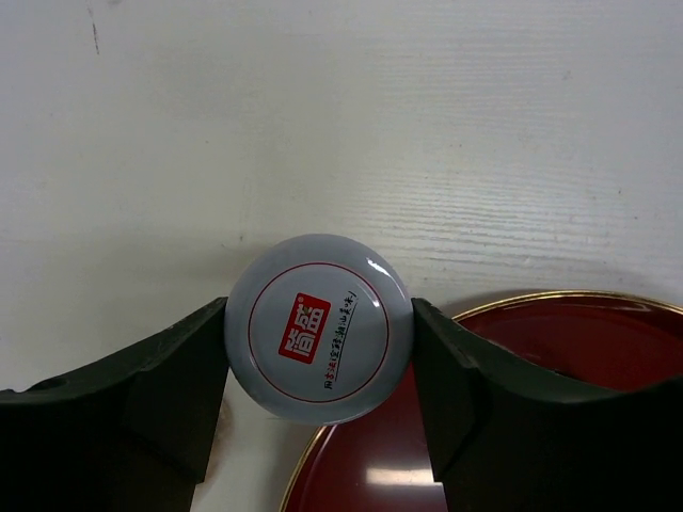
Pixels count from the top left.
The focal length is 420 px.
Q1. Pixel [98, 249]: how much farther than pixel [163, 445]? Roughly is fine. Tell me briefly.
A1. About 137mm further away.

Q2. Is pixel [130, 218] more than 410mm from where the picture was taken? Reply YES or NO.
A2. NO.

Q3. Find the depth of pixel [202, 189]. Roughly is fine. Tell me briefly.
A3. It's 224mm away.

